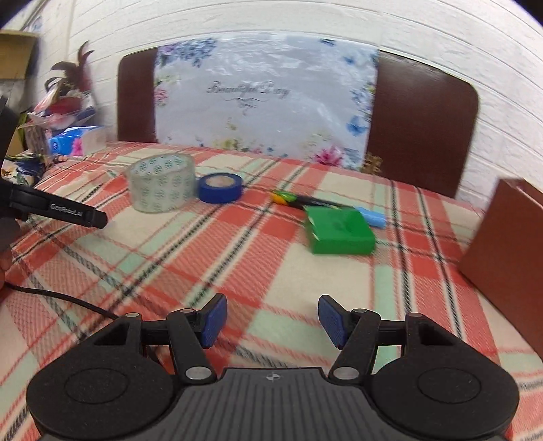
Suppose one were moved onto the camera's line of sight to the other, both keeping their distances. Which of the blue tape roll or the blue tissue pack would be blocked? the blue tissue pack
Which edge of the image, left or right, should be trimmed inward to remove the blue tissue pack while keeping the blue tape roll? left
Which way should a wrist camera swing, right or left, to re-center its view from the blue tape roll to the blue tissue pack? left
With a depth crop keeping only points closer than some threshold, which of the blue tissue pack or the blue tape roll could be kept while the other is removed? the blue tape roll
